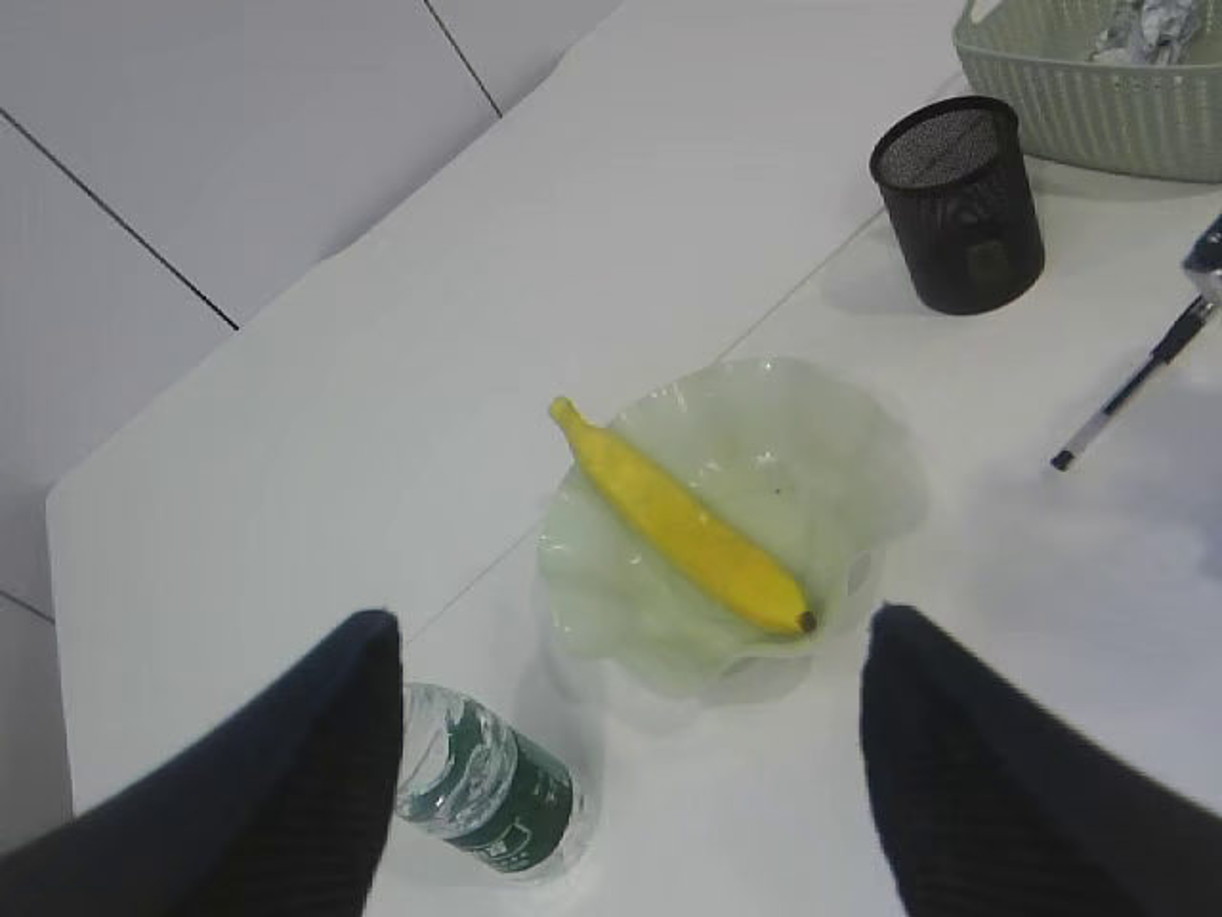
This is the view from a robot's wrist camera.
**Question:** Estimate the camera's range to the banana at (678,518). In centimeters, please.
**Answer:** 55.8 cm

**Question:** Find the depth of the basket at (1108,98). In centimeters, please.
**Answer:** 56.7 cm

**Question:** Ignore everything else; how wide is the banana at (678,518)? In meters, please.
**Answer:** 0.041 m

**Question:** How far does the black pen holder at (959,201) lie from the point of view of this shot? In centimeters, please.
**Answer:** 54.1 cm

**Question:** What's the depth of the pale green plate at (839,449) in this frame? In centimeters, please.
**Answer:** 54.7 cm

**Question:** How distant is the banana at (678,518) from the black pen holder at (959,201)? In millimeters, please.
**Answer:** 243 mm

